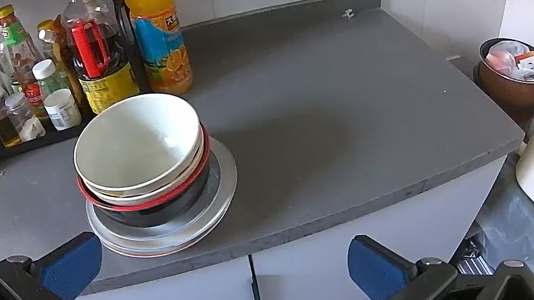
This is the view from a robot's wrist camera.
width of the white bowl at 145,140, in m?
0.156
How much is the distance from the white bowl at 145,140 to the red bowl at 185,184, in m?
0.123
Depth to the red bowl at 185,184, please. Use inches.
16.0
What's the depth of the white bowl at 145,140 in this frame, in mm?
500
